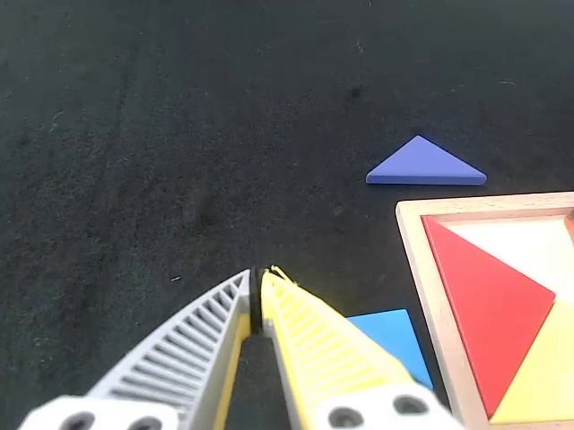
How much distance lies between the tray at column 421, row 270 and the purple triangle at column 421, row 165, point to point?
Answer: 67 mm
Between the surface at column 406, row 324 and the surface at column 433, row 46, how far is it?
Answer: 233 mm
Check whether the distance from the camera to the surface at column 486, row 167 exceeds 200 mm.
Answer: yep
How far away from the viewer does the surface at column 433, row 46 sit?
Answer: 313 mm
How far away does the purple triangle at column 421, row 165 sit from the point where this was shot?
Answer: 232 mm
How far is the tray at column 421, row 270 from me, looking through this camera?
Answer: 195 mm
